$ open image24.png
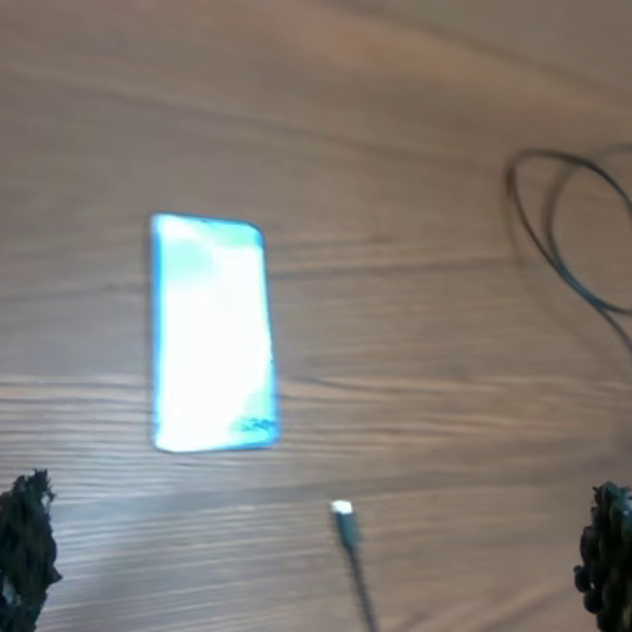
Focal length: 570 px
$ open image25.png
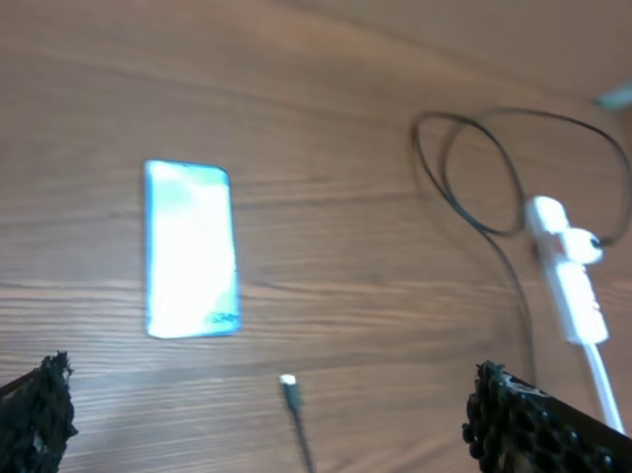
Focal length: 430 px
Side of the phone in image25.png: left.
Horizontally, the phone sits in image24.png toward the left.
